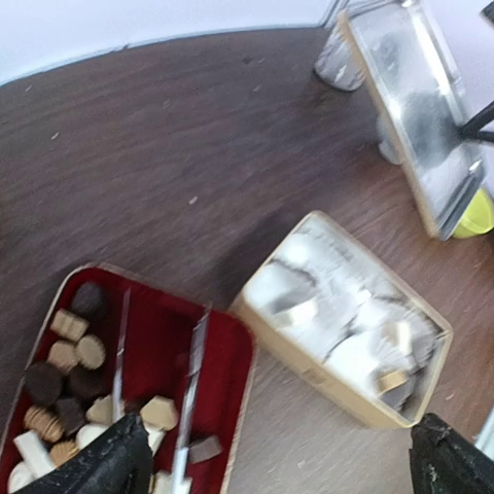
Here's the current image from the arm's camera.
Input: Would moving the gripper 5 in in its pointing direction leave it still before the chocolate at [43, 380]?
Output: Nope.
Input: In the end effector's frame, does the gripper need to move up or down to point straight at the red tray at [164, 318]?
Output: Down.
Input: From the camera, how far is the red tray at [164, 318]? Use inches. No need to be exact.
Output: 11 in.
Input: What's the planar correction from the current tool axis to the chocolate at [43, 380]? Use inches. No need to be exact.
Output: Left 7 in; down 3 in.
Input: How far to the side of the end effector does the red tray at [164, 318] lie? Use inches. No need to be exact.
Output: Left 4 in.
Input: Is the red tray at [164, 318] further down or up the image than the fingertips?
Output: Up.
